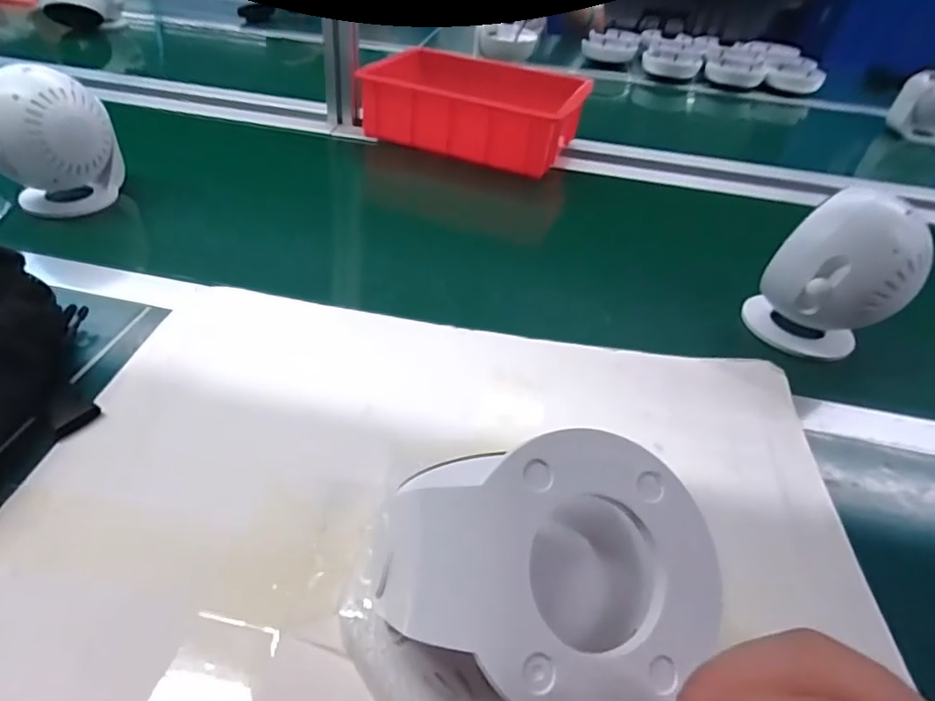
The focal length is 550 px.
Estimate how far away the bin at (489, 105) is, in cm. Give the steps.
Endpoints: (356, 80), (579, 122)
Real span: about 32.4 cm
Span in pixels = sqrt((579 - 356)^2 + (122 - 80)^2) = 227 px
Distance = focal length * real span / span in pixels = 550 * 32.4 / 227 = 78.5 cm
